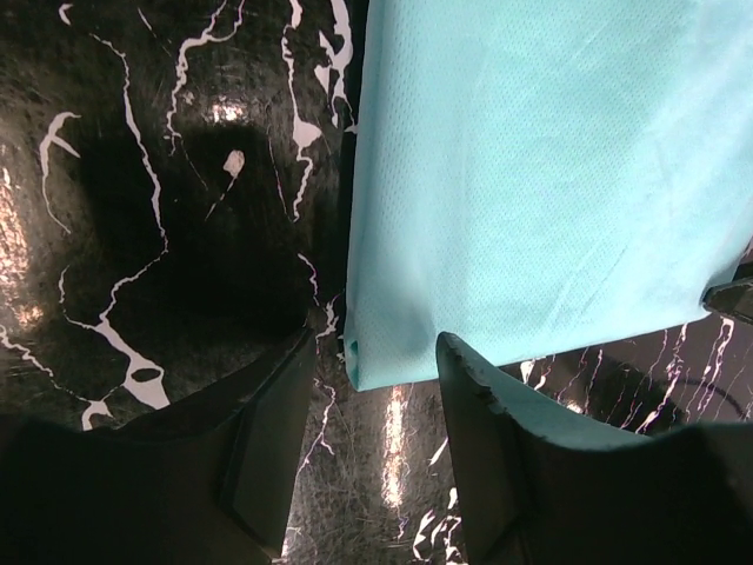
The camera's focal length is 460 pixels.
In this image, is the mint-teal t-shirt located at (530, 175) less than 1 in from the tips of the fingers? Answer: No
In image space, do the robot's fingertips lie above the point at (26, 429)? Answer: Yes
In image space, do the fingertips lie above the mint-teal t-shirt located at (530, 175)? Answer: No
